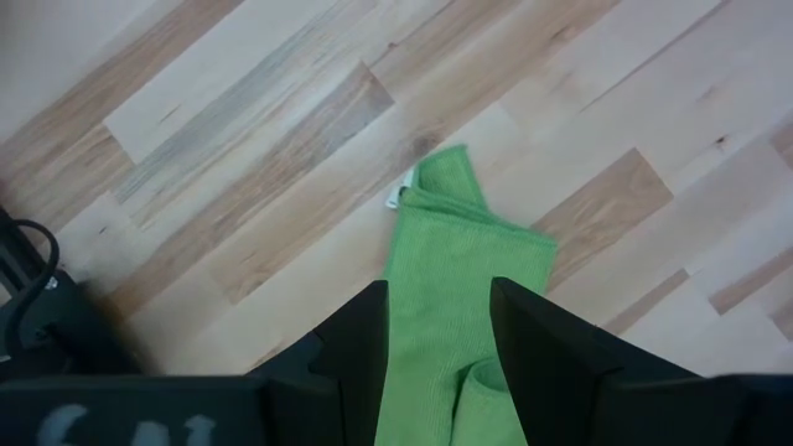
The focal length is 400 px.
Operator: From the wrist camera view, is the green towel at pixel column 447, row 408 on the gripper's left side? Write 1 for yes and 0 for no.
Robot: 0
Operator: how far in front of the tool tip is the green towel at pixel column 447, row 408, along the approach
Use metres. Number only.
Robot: 0.111
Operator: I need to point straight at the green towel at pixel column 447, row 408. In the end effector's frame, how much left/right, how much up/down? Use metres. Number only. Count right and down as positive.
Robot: (0.021, 0.147)
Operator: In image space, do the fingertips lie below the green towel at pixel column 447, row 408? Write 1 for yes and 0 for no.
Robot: 0
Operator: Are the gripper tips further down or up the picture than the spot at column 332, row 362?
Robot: up
